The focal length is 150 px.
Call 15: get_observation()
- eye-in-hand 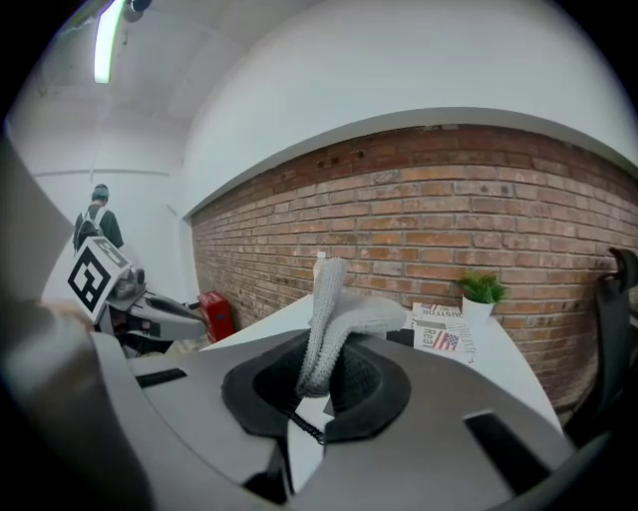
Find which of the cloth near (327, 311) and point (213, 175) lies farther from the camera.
Point (213, 175)
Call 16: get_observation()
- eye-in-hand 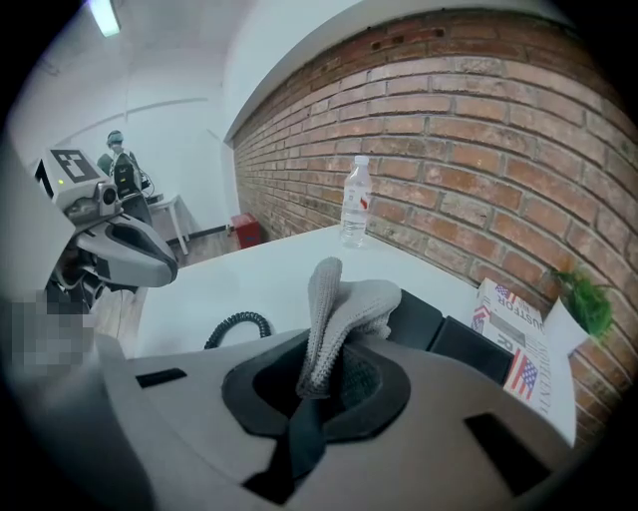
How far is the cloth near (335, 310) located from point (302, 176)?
Around 72.8 cm
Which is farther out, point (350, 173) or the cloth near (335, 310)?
Point (350, 173)
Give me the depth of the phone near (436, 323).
Around 9.4 cm
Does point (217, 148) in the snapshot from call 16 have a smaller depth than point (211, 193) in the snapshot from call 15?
No
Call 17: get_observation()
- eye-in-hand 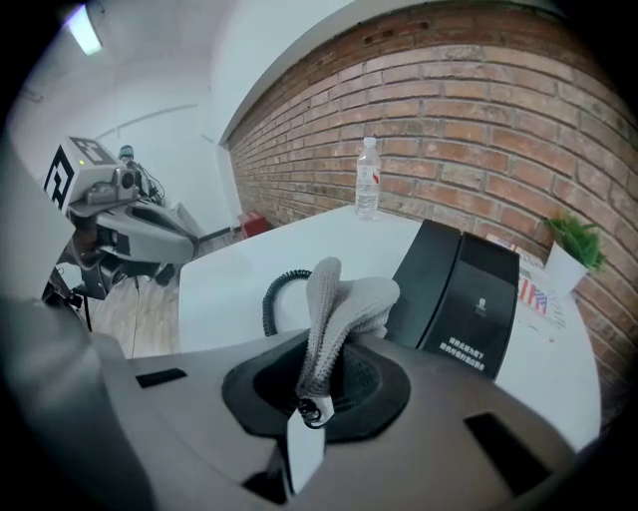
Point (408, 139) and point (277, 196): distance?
Around 96.7 cm
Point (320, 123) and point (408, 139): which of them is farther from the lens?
Point (320, 123)
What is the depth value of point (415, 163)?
Around 35.9 cm
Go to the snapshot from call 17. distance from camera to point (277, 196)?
Around 110.0 cm
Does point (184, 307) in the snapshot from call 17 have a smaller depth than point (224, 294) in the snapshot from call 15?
Yes
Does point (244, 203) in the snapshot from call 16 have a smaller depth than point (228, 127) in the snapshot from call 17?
No
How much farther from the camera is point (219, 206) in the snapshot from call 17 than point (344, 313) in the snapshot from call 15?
206.3 cm
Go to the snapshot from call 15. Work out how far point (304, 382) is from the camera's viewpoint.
Around 7.7 cm
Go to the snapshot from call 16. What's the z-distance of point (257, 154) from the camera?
Around 107.7 cm
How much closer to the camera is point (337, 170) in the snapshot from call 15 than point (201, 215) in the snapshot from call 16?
144.0 cm
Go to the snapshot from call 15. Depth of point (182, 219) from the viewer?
Around 181.6 cm
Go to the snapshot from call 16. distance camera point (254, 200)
Around 143.9 cm
